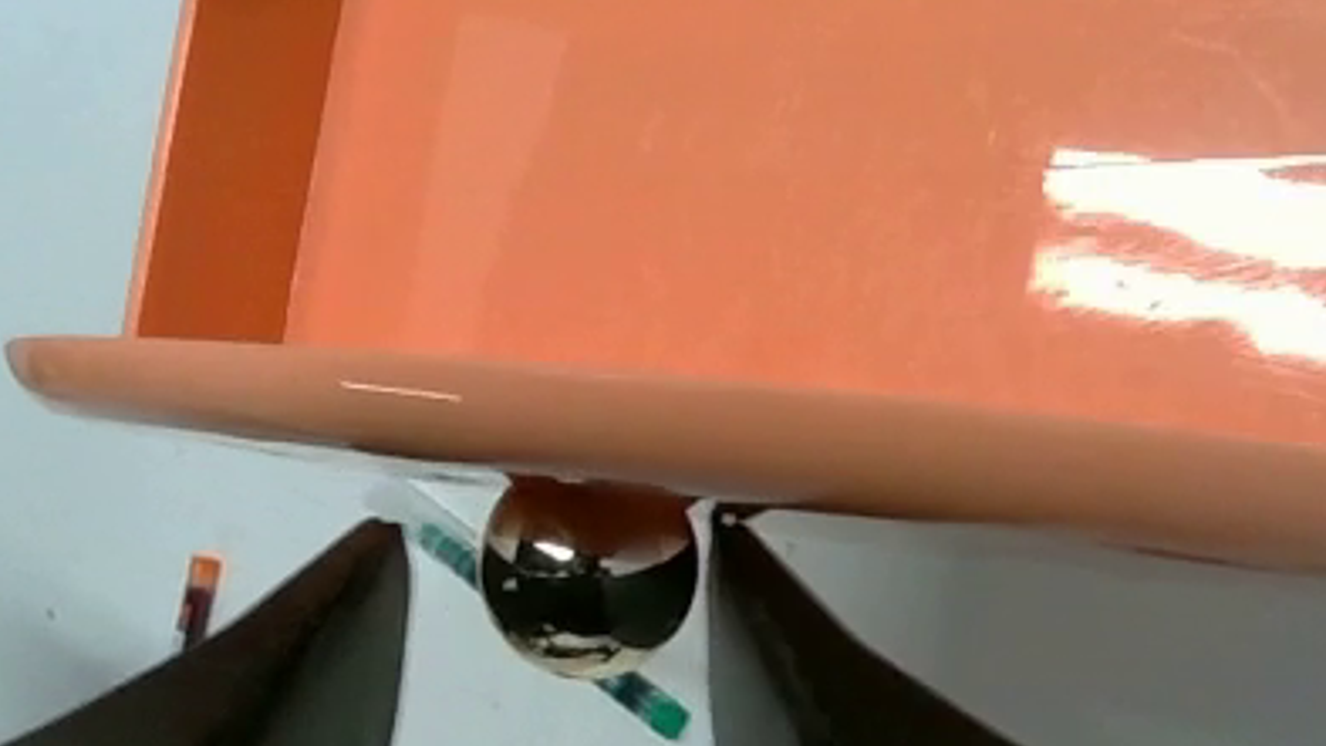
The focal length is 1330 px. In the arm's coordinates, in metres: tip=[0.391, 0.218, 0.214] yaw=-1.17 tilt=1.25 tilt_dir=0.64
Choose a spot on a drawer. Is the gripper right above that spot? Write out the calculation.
Drawer: pixel (949, 153)
Where the gripper would land: (1100, 679)
Error right in the image ≈ 0.041 m, after correcting for the viewing angle (in raw pixels, the point is left of the landing spot)
Error up in the image ≈ 0.046 m
Image right, in the arm's axes = (cos(yaw), sin(yaw)) = (cos(-1.17), sin(-1.17)) = (0.390, -0.921)
Image up, in the arm's axes = (-sin(yaw), cos(yaw)) = (0.921, 0.390)
Move = error right × image right + error up × image up = 0.041 × (0.390, -0.921) + 0.046 × (0.921, 0.390) = (0.058, -0.020) m
Goal = tip + move = (0.391, 0.218) + (0.058, -0.020) = (0.449, 0.198) m
Distance to move = √(0.058² + (-0.020)²) = 0.061 m
Lined up (within 0.02 m)? 0.061 ≥ 0.02, so no
